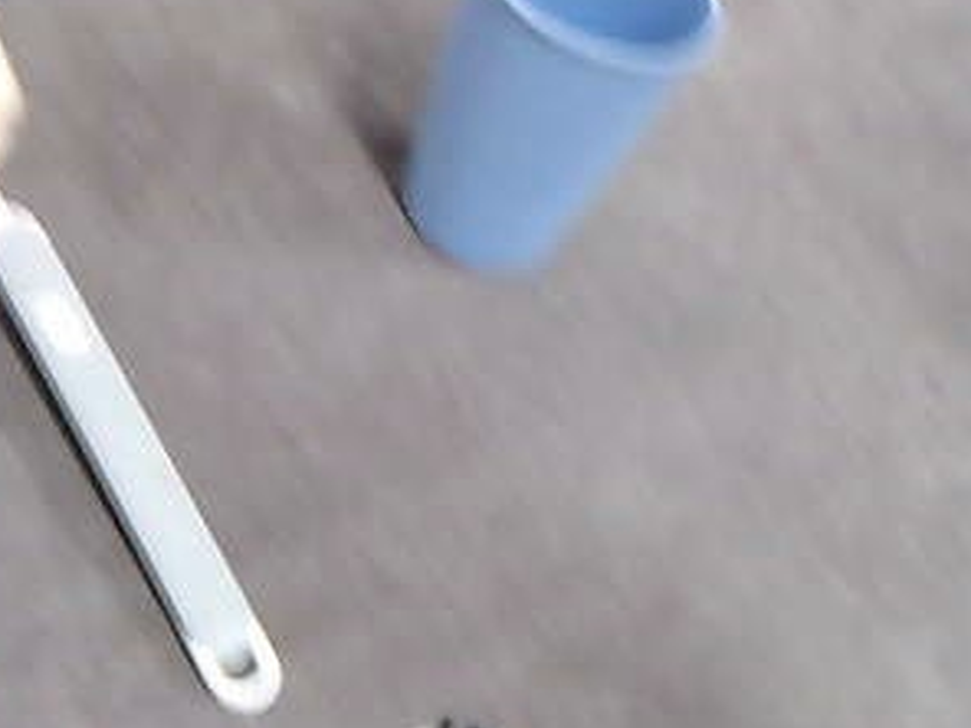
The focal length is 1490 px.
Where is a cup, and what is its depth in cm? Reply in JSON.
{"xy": [510, 116], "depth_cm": 46.0}
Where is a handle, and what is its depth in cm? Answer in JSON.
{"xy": [234, 657], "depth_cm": 38.7}
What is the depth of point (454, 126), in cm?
47.6
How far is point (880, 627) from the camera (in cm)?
47.9
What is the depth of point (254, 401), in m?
0.44
